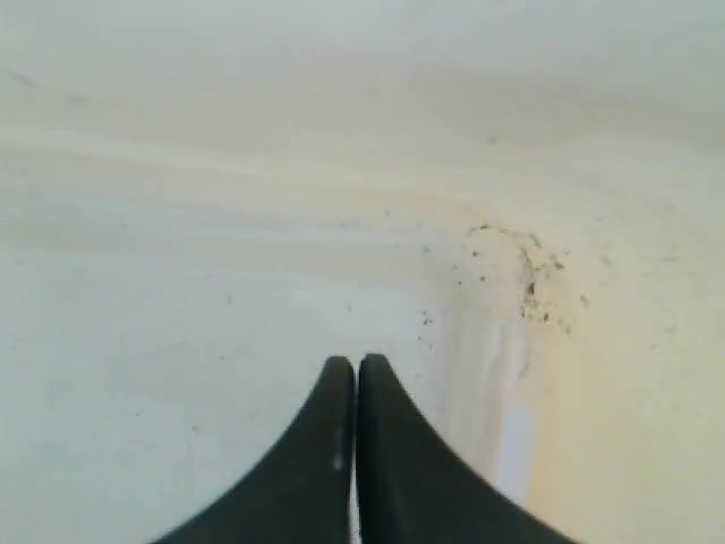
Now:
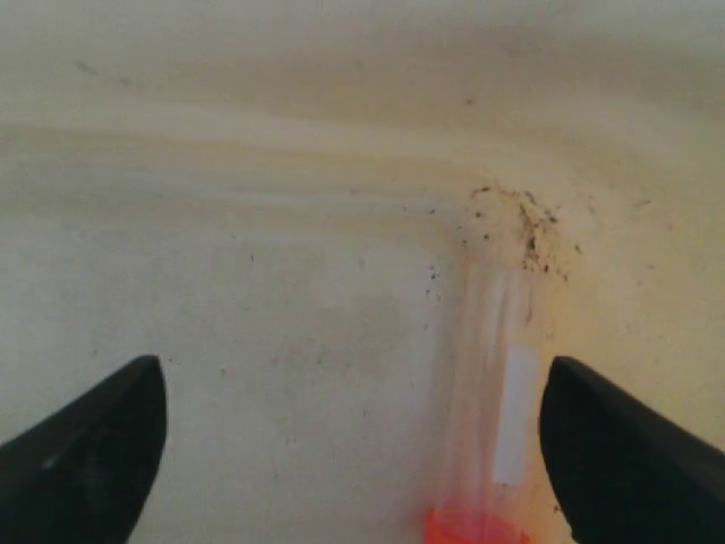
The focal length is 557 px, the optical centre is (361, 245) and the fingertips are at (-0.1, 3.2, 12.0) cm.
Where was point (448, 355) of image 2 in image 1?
[440, 409]
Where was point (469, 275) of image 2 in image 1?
[463, 322]
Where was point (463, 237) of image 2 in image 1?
[458, 278]
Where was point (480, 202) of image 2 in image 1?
[478, 240]
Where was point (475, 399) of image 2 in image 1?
[468, 460]
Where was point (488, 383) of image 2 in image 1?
[482, 443]
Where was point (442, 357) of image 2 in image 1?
[433, 412]
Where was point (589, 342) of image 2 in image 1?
[591, 402]
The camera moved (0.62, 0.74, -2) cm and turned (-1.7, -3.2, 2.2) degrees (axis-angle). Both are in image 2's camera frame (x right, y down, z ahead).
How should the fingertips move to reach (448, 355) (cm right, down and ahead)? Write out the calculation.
Match in image 1: (440, 409)
Lens distortion: small
With the camera's turn undone = (440, 409) rotated by (1.7, 3.2, -2.2) degrees = (477, 389)
Shift in y = 389 − 355 = 34 px
Pixels from centre = 389 − 245 = 144 px
Depth = (focal length × move down − pixels from centre × move ahead) ÷ shift = (557 × 0.74 − 144 × (-2)) ÷ 34 = (412.18 − (-288)) ÷ 34 = 700.18 ÷ 34 = 20.6 cm
Right of the camera = (x − centre x) × depth ÷ focal length = (448 − 361) × 20.6 ÷ 557 = 3.2 cm
Down from the camera = (y − centre y) × depth ÷ focal length = (355 − 245) × 20.6 ÷ 557 = 4.1 cm
Offset = (right, down, depth) − fingertips = (3.2, 4.1, 20.6) − (-0.1, 3.2, 12.0) = (3.3, 0.9, 8.6) cm
Is that point where the fingertips would close? no
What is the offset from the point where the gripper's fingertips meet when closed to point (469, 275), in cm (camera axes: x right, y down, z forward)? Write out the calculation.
Match in image 1: (463, 322)
Lens distortion: small
With the camera's turn undone = (463, 322) rotated by (1.7, 3.2, -2.2) degrees = (498, 301)
Shift in x = 498 − 469 = 29 px
Pixels from centre = 498 − 361 = 137 px
Depth = (focal length × move right − pixels from centre × move ahead) ÷ shift = (557 × 0.62 − 137 × (-2)) ÷ 29 = (345.34 − (-274)) ÷ 29 = 619.34 ÷ 29 = 21.4 cm
Right of the camera = (x − centre x) × depth ÷ focal length = (469 − 361) × 21.4 ÷ 557 = 4.1 cm
Down from the camera = (y − centre y) × depth ÷ focal length = (275 − 245) × 21.4 ÷ 557 = 1.2 cm
Offset = (right, down, depth) − fingertips = (4.1, 1.2, 21.4) − (-0.1, 3.2, 12.0) = (4.2, -2.0, 9.4) cm
Is that point where the fingertips would close? no
